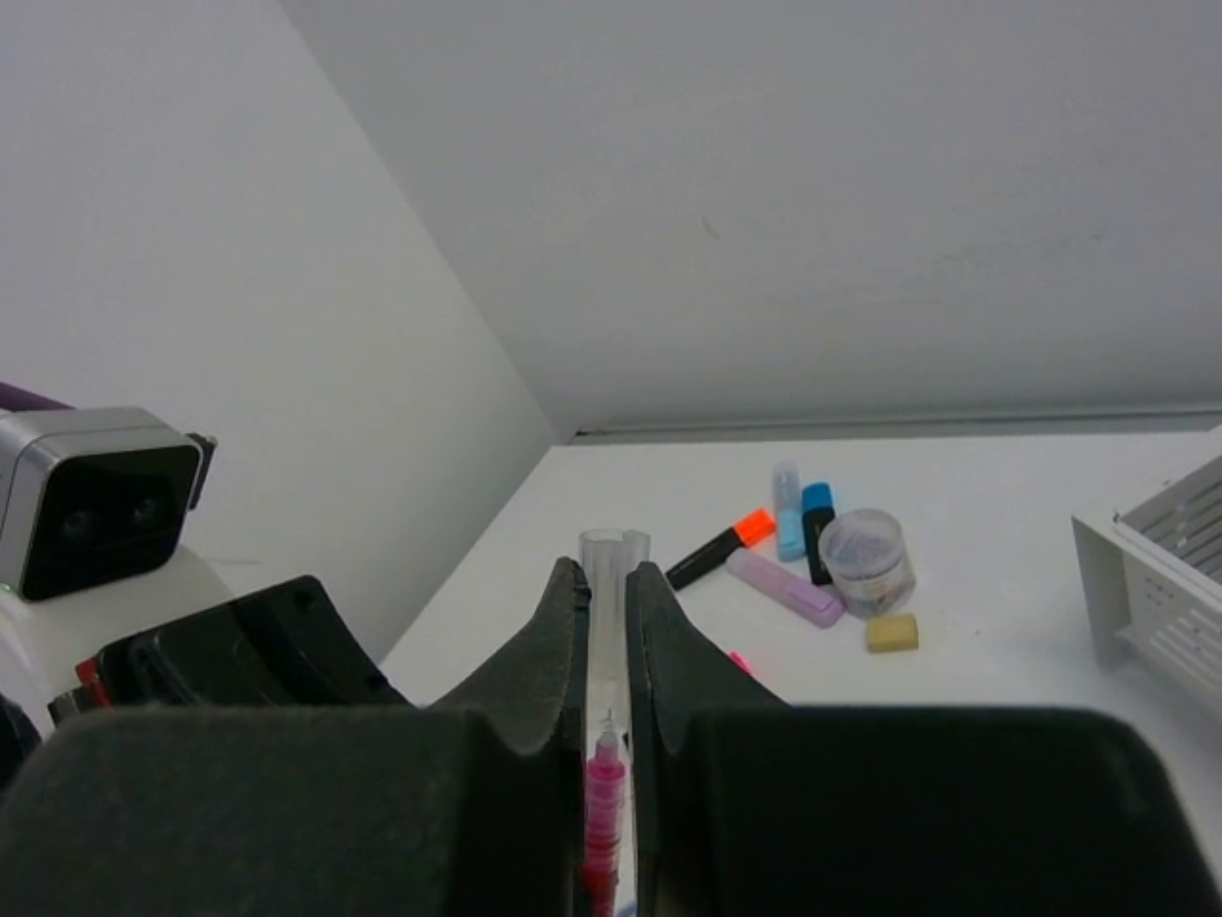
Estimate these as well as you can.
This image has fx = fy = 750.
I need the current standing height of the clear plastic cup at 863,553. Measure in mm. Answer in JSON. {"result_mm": 53}
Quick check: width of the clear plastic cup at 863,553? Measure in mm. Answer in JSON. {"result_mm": 54}
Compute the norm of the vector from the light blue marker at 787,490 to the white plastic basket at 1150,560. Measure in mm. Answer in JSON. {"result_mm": 357}
